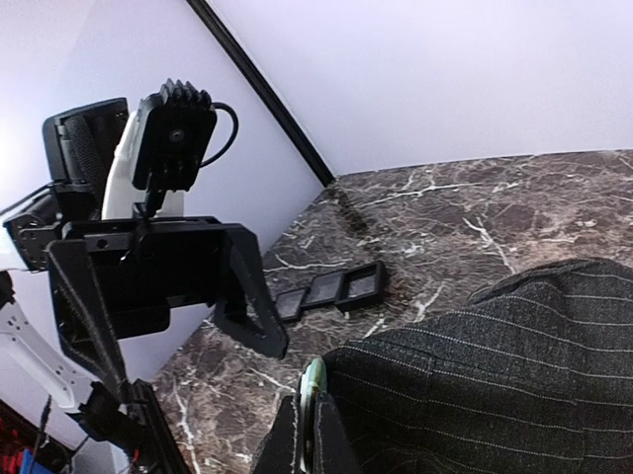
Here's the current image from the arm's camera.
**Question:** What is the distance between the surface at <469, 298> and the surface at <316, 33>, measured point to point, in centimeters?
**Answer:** About 56.7 cm

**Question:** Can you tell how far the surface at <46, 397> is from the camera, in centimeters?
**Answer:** About 55.8 cm

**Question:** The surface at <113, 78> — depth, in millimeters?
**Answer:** About 611 mm

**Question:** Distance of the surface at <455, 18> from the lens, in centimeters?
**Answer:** About 40.5 cm

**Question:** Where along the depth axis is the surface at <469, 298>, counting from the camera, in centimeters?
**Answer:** About 36.5 cm

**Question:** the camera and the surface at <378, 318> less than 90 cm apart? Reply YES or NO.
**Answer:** YES

